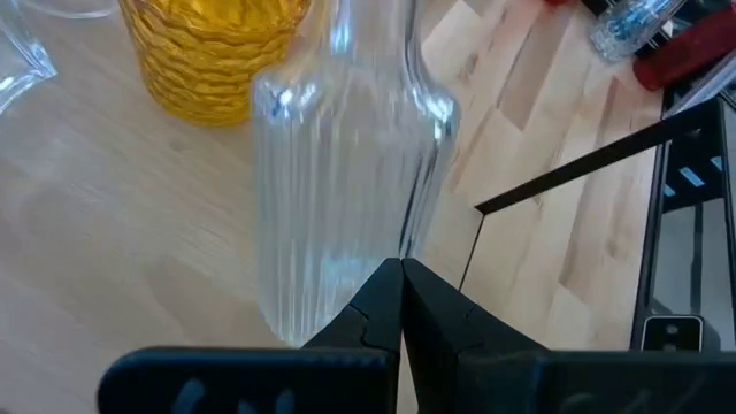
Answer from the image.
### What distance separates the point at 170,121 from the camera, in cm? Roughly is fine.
19

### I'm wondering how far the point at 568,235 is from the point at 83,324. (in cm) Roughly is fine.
36

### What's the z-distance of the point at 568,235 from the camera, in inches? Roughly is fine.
14

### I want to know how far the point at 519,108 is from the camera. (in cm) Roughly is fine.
38

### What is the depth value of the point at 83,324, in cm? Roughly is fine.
14

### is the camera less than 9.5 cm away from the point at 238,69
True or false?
False

